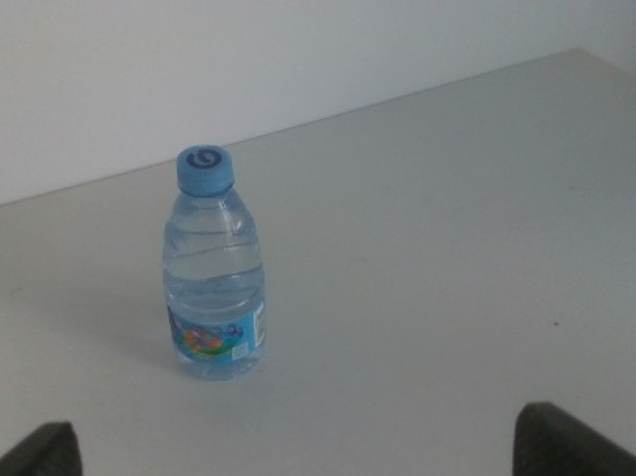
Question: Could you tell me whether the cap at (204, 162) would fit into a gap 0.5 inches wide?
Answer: no

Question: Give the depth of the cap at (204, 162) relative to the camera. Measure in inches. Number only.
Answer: 15.4

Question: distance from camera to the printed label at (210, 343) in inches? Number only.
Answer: 17.7

